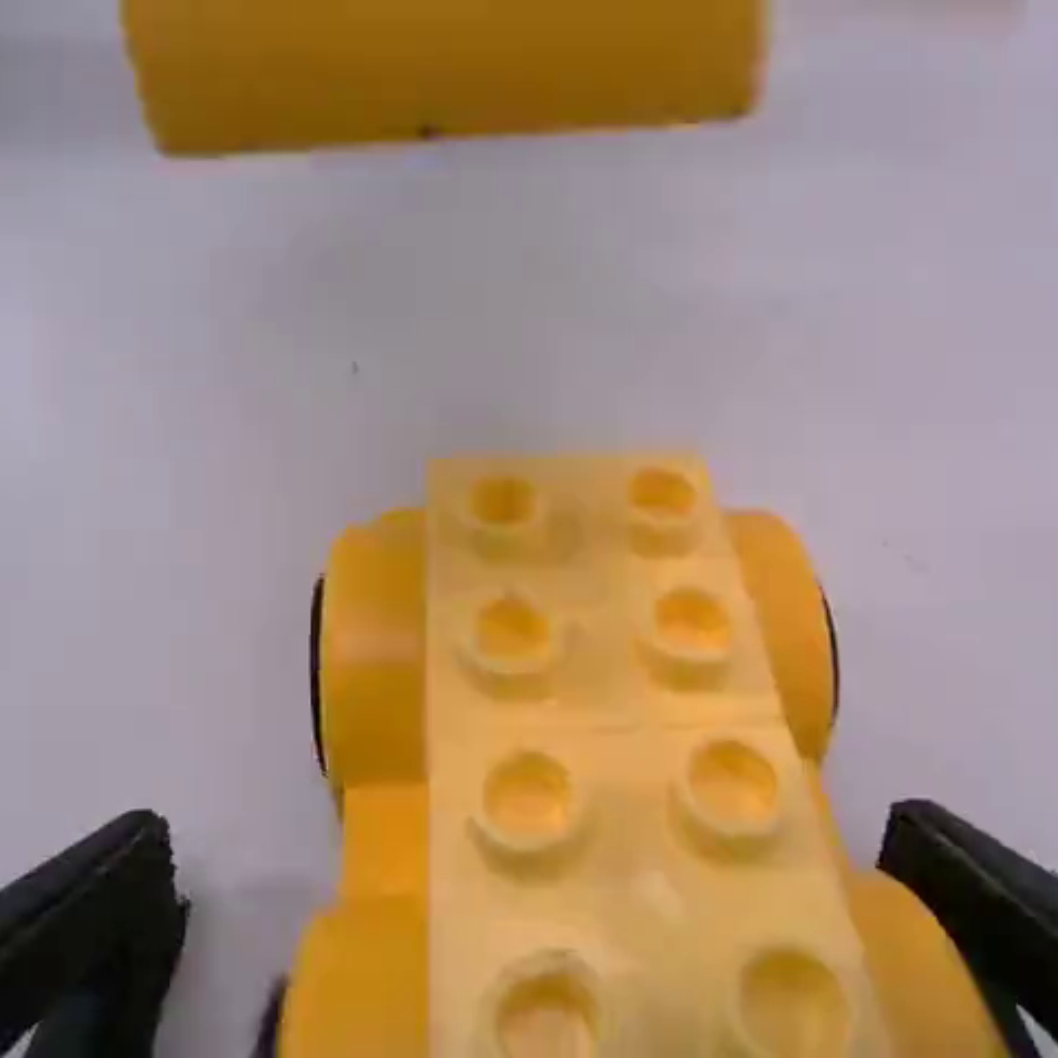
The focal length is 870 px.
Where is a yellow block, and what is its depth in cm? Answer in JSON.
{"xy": [638, 898], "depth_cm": 6.6}
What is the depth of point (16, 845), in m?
0.11
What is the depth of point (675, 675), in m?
0.08
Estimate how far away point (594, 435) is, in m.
0.17
